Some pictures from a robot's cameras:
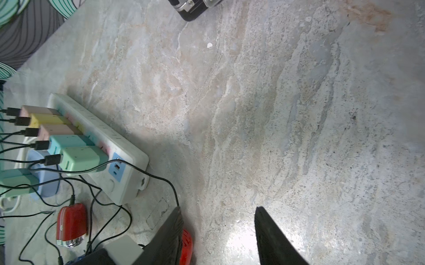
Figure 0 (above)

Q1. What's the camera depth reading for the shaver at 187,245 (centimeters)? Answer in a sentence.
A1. The shaver at 187,245 lies at roughly 19.3 centimeters from the camera.

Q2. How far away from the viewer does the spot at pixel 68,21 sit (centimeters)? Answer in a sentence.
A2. The range from the camera to the spot at pixel 68,21 is 38.4 centimeters.

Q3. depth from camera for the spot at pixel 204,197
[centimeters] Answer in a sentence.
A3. In this image, the depth of the spot at pixel 204,197 is roughly 20.5 centimeters.

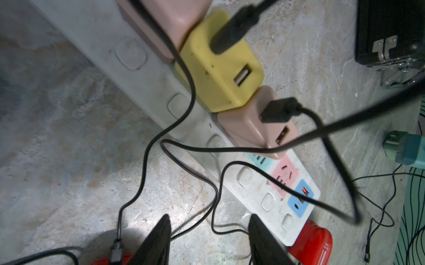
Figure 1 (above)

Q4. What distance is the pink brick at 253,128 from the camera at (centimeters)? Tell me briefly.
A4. The depth of the pink brick at 253,128 is 8.3 centimeters.

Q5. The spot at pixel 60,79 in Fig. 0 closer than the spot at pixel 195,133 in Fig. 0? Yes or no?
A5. No.

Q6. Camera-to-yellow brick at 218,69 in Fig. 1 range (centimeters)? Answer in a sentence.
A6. The depth of the yellow brick at 218,69 in Fig. 1 is 7.0 centimeters.

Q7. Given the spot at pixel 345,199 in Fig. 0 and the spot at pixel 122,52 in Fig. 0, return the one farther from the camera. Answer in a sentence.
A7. Given the spot at pixel 345,199 in Fig. 0 and the spot at pixel 122,52 in Fig. 0, the farther one from the lens is the spot at pixel 122,52 in Fig. 0.

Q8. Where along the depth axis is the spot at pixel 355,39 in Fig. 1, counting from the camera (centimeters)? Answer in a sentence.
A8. Seen from the camera, the spot at pixel 355,39 in Fig. 1 lies at a depth of 24.2 centimeters.

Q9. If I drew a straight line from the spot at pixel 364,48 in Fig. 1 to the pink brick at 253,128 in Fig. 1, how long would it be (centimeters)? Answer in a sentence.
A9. The spot at pixel 364,48 in Fig. 1 and the pink brick at 253,128 in Fig. 1 are 29.4 centimeters apart.

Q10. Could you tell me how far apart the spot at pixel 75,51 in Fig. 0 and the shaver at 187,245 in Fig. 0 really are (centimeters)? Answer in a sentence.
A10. Between the spot at pixel 75,51 in Fig. 0 and the shaver at 187,245 in Fig. 0, the distance is 47.2 centimeters.

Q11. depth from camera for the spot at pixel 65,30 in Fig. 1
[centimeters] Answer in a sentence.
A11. The image puts the spot at pixel 65,30 in Fig. 1 at a depth of 8.2 centimeters.

